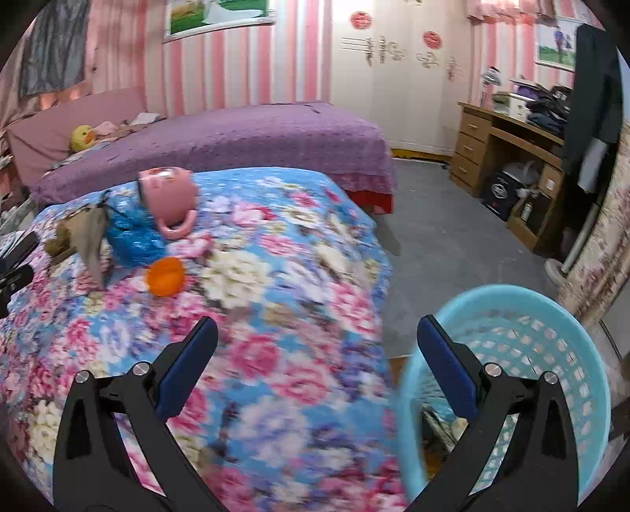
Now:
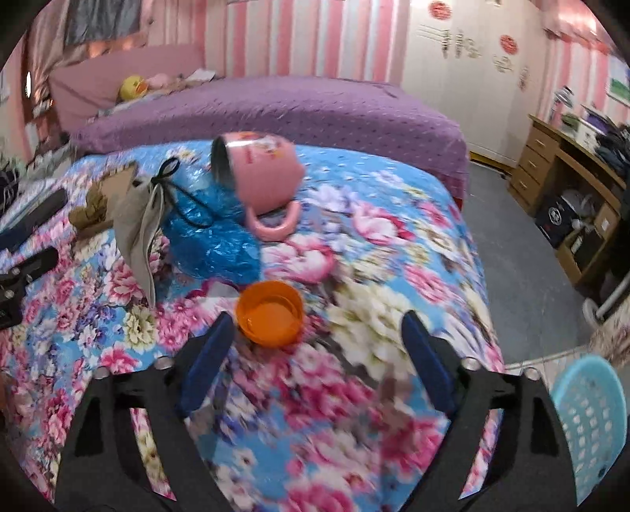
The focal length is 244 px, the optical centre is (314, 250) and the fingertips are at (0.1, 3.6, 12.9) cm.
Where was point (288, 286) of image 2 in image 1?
[177, 259]
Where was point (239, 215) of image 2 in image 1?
[152, 223]
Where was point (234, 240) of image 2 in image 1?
[147, 238]
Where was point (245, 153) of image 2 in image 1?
[152, 182]
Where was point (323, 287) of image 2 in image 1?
[201, 258]
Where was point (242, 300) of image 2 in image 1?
[150, 273]
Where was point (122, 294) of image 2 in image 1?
[84, 288]
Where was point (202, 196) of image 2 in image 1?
[128, 213]
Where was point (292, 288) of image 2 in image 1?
[180, 261]
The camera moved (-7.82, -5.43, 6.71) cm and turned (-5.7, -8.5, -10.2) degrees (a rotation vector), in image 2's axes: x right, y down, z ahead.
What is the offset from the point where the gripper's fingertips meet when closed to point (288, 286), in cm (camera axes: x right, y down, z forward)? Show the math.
In image 1: (177, 259)
Lens distortion: large, but it has little effect on this depth
Without the rotation = (177, 259) rotated by (5.7, 8.5, 10.2) degrees = (223, 215)
Parallax in y = 215 − 286 = -71 px
Pixels from centre = 215 − 250 = -35 px
Depth = (focal length × move down − pixels from centre × move ahead) ÷ parallax = (244 × (-5.43) − (-35) × 6.71) ÷ (-71) = (-1324.92 − (-234.85)) ÷ (-71) = -1090.07 ÷ (-71) = 15.4 cm
Right of the camera = (x − centre x) × depth ÷ focal length = (288 − 314) × 15.4 ÷ 244 = -1.6 cm
Down from the camera = (y − centre y) × depth ÷ focal length = (286 − 250) × 15.4 ÷ 244 = 2.3 cm
From the fingertips = (right, down, depth) − fingertips = (-1.6, 2.3, 15.4) − (0.1, 3.6, 12.9) = (-1.7, -1.3, 2.5) cm
Between the fingers? no
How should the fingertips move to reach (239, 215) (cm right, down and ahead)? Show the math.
In image 1: (152, 223)
Lens distortion: too large to triangulate
Depth by eye ≈ 17.5 cm
Right of the camera ≈ -5.6 cm
Down from the camera ≈ -2.6 cm
From the fingertips = (right, down, depth) − fingertips = (-5.6, -2.6, 17.5) − (0.1, 3.6, 12.9) = (-5.7, -6.2, 4.6) cm
Between the fingers? no
